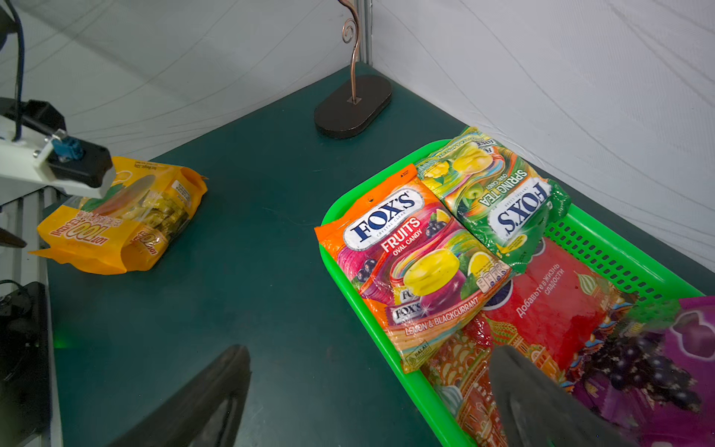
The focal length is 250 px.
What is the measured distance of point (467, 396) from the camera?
219mm

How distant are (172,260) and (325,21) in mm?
577

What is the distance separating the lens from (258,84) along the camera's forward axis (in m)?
0.580

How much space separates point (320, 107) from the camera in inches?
22.83

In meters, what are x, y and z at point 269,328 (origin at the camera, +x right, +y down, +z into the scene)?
(-0.122, 0.133, 0.325)

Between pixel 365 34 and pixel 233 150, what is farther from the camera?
pixel 365 34

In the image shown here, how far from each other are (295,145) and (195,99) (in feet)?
0.733

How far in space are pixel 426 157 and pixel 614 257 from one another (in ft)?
0.746

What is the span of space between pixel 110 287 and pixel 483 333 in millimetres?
489

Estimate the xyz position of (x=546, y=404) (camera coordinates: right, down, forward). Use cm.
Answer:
(4.6, 4.3, 6.2)

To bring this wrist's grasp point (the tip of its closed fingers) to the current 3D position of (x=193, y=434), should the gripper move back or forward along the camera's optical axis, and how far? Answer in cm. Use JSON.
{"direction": "back", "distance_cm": 2.2}

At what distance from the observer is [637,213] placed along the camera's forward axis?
1.260ft

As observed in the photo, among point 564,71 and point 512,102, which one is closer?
point 564,71

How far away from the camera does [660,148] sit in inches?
13.03

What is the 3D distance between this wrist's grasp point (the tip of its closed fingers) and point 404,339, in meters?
0.135

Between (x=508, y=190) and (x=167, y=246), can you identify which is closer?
(x=508, y=190)

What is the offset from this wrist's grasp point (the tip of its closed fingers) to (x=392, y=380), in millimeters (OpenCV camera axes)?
(33, 127, 199)

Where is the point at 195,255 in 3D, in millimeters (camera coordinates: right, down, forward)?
(-258, 53, 385)

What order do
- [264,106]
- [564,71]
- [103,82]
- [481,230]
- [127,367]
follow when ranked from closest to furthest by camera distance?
[481,230] → [127,367] → [564,71] → [103,82] → [264,106]

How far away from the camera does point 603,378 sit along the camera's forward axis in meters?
0.222

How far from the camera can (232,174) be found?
1.592 feet

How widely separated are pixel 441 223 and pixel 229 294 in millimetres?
299

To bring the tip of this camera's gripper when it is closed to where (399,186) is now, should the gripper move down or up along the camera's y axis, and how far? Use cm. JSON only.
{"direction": "up", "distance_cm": 8.7}

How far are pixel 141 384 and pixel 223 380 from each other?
322 mm

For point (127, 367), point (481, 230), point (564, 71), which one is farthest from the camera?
point (564, 71)

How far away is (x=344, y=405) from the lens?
279 millimetres

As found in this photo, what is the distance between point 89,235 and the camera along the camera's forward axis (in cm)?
34.5
